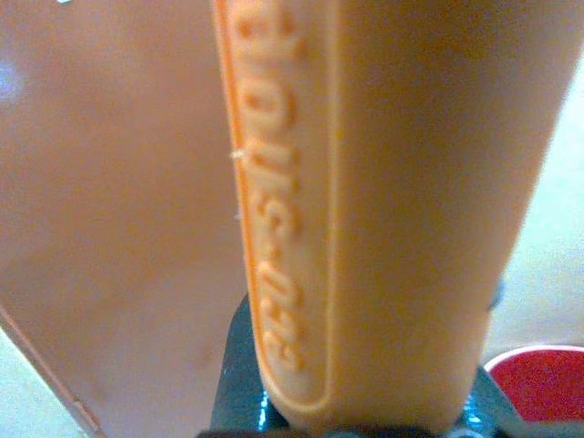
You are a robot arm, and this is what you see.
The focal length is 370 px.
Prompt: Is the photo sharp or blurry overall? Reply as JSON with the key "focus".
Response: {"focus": "blurry"}

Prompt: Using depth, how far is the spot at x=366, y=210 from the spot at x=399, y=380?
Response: Best guess: 3.2 cm.

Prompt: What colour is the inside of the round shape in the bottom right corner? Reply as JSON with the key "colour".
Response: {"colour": "red"}

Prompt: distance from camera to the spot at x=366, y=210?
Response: 5.2 cm.

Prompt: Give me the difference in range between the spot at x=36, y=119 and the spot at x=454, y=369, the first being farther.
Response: I'd say 49.4 cm.

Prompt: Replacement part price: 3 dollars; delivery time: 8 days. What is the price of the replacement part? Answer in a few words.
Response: 3 dollars

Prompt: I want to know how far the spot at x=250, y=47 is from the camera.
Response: About 5.0 cm.

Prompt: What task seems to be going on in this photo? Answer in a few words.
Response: Gripping or handling an object

